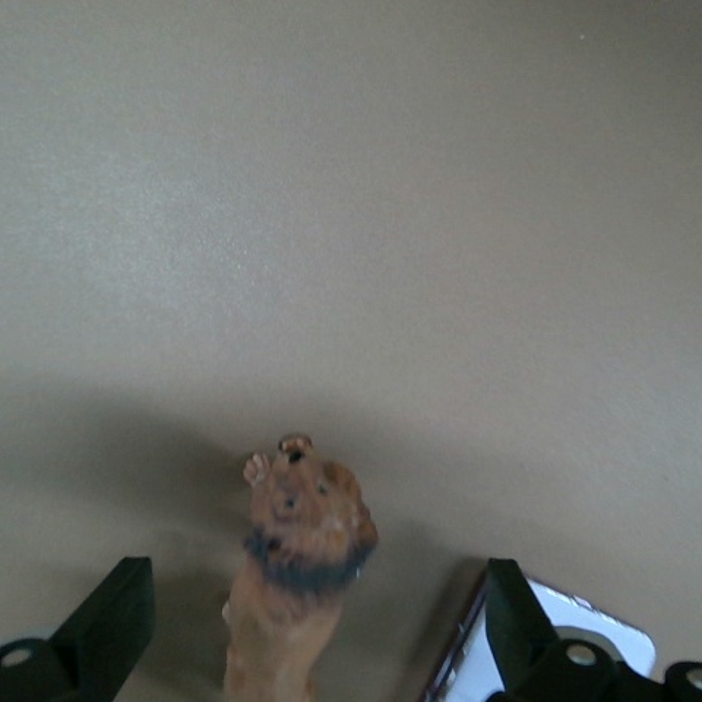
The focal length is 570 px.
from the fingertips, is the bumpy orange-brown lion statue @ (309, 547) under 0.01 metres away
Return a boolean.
false
